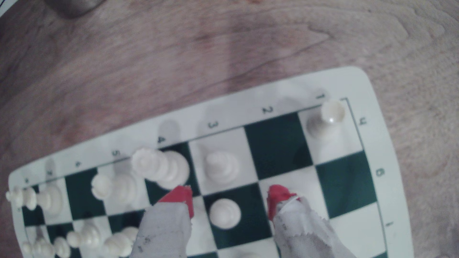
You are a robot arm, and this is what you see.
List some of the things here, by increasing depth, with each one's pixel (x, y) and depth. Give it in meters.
- white chess piece: [170, 169]; 0.173 m
- white chess piece: [323, 125]; 0.174 m
- white chess piece: [224, 213]; 0.175 m
- white chess piece: [89, 236]; 0.176 m
- white chess piece: [122, 187]; 0.177 m
- white chess piece: [50, 199]; 0.180 m
- white chess piece: [222, 167]; 0.181 m
- green white chessboard: [352, 179]; 0.183 m

